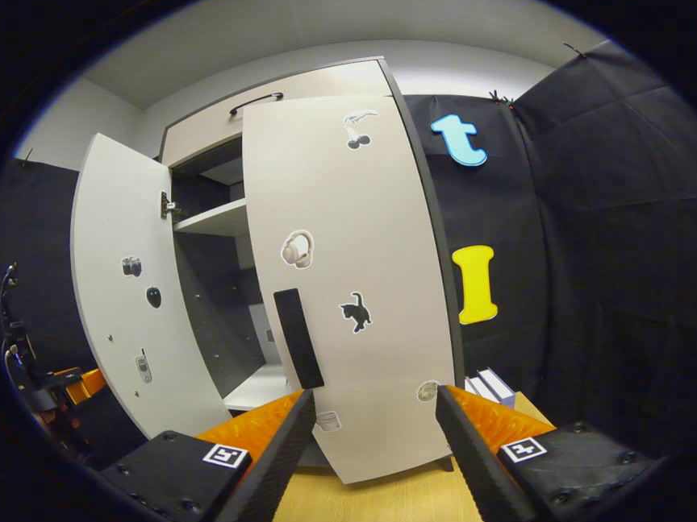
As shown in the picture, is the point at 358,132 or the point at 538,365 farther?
the point at 538,365

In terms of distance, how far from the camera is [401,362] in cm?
34.6

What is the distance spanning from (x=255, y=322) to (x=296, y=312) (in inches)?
17.55

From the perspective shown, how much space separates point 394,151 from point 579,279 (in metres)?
0.809

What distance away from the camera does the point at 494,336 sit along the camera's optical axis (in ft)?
2.633

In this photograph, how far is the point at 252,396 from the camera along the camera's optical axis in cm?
45.9

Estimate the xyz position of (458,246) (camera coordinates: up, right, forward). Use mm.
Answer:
(61, 370, 813)

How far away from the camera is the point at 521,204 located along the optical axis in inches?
31.34

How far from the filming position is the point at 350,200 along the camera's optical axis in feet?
1.126

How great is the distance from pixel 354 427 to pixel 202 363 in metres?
0.318

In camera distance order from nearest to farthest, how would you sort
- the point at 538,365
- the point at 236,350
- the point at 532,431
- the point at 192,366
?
the point at 532,431 → the point at 192,366 → the point at 236,350 → the point at 538,365

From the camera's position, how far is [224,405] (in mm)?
416

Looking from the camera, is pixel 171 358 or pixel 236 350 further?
pixel 236 350

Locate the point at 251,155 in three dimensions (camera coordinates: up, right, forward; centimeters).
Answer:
(17.5, -14.2, 32.6)

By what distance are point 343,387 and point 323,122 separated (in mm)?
449

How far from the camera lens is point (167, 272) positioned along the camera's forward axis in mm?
383

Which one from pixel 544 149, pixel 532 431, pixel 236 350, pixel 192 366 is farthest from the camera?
pixel 544 149

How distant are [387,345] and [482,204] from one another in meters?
0.725

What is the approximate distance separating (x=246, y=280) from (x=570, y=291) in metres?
1.094

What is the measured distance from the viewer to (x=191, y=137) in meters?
0.388

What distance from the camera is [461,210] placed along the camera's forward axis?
0.813 m

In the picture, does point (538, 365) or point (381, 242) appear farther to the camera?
point (538, 365)

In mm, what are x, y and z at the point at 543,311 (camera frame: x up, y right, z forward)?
(-216, 769, 788)
